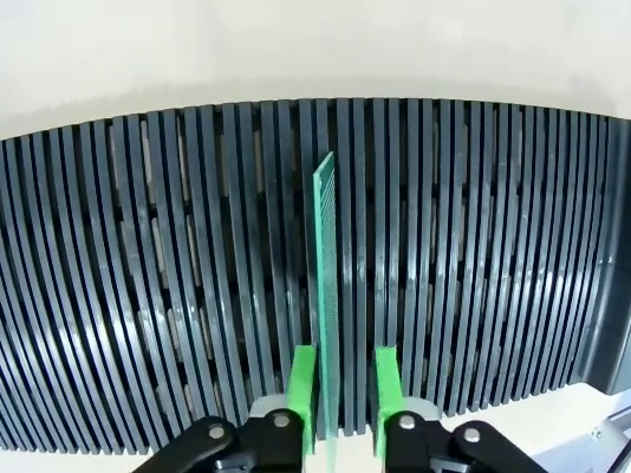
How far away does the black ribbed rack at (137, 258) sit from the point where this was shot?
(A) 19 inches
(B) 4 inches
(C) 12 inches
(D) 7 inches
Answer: D
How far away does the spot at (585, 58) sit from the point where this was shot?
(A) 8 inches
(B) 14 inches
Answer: A
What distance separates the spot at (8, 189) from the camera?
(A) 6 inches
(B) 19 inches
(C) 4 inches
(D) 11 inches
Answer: A
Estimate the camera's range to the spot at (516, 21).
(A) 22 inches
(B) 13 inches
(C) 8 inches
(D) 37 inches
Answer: C
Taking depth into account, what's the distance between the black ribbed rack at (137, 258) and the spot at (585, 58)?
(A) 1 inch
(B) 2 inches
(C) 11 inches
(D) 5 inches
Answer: C
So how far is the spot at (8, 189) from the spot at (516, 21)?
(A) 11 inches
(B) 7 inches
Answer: A
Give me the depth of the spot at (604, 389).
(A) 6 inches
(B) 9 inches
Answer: B
